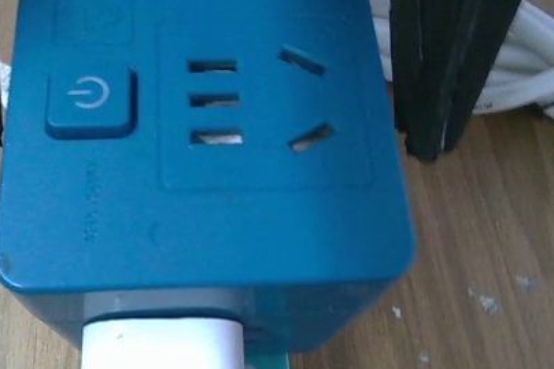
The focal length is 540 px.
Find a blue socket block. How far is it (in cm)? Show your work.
Position in the image: (202, 166)
Edges: (3, 156), (398, 156)
Size in pixels = 398 - 3 = 395 px
Physical size ≈ 5.8 cm
Depth = focal length × physical size / size in pixels = 540 × 5.8 / 395 = 7.9 cm
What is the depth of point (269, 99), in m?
0.082
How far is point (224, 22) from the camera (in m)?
0.087
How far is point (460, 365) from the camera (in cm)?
16.0
